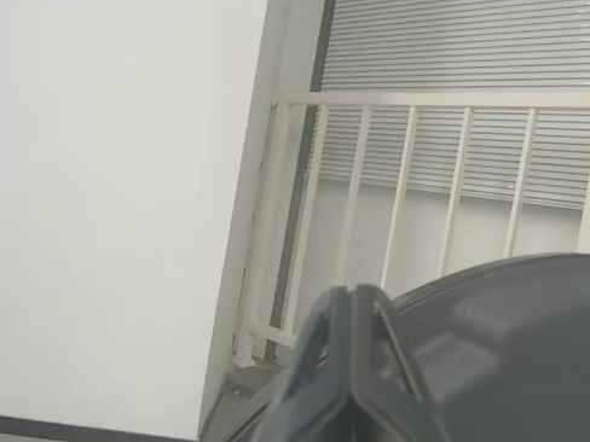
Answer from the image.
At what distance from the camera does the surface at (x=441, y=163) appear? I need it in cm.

127 cm

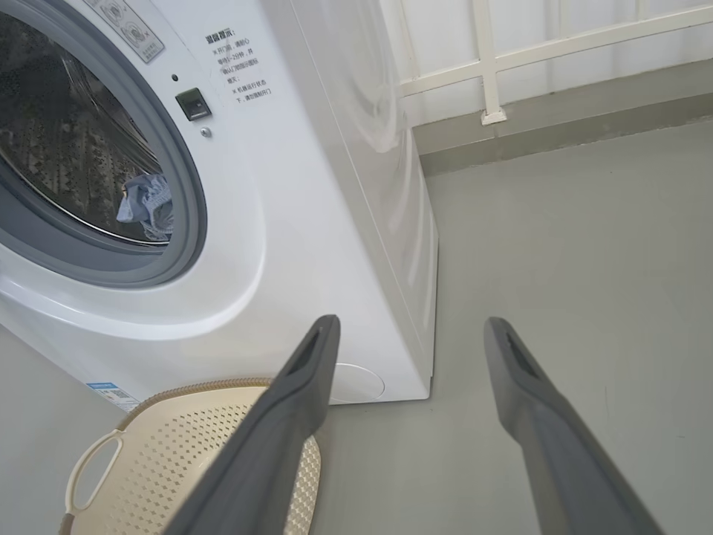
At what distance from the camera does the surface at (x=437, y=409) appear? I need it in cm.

48 cm

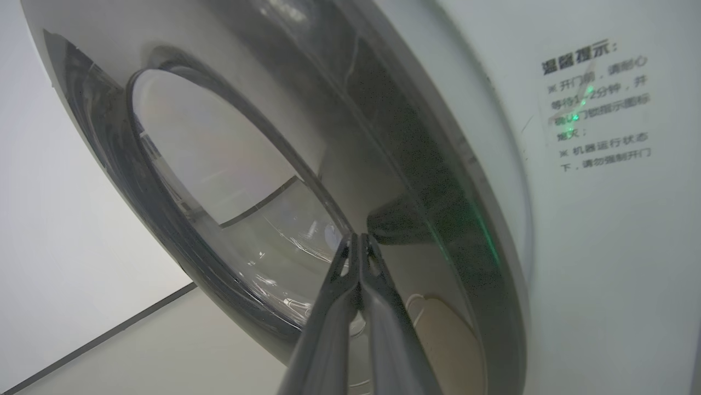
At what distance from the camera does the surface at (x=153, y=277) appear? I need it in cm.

133 cm

